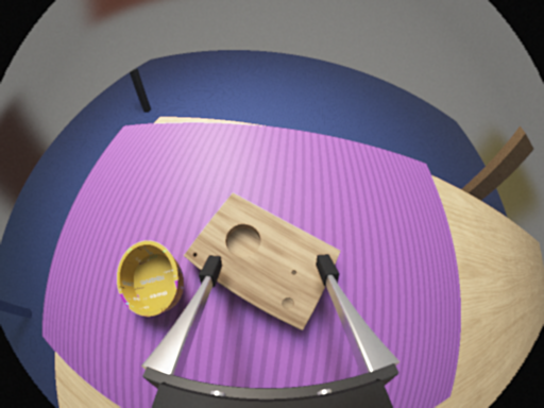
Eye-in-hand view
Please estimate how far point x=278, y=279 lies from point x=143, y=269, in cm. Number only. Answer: 14
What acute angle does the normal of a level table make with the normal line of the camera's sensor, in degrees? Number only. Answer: 30
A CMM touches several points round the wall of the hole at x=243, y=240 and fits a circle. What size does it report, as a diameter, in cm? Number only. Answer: 3
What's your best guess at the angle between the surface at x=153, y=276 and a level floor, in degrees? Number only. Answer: 0
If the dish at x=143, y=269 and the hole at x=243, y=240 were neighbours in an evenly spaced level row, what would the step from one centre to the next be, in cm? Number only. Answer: 10
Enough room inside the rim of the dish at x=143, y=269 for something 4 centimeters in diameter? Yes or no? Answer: Yes
